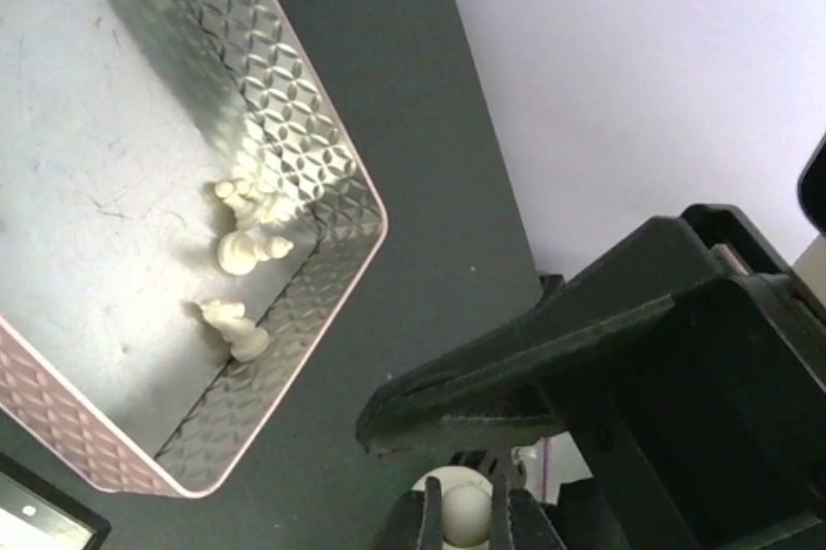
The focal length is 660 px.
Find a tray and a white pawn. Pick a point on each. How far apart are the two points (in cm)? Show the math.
Tray: at (117, 66), depth ≈ 25.6 cm
White pawn: at (224, 316), depth ≈ 28.0 cm
Offset across the image ≈ 10.5 cm
Depth offset = 28.0 − 25.6 = 2.4 cm
Total distance = √(offset across the image² + depth offset²) = √(10.5² + 2.4²) = 10.8 cm
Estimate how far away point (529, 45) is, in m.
0.584
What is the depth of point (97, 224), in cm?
24.4
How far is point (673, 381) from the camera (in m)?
0.148
